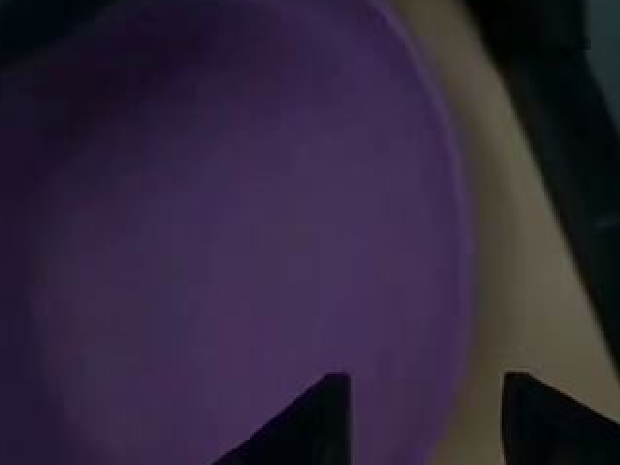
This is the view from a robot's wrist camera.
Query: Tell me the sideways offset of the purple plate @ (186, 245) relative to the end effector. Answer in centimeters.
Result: 7.0 centimeters left
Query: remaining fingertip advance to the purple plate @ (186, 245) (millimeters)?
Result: about 93 millimeters
